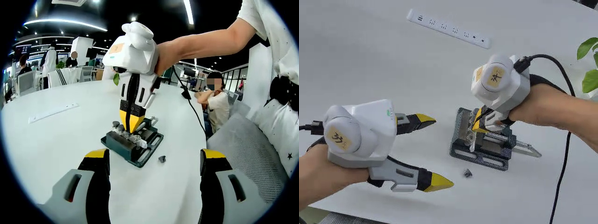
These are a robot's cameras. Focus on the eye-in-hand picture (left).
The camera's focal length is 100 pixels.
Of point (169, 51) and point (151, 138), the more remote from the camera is point (151, 138).
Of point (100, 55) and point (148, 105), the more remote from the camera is point (100, 55).
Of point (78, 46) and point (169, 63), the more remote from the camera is point (78, 46).
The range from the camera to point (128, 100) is 7.8 in.
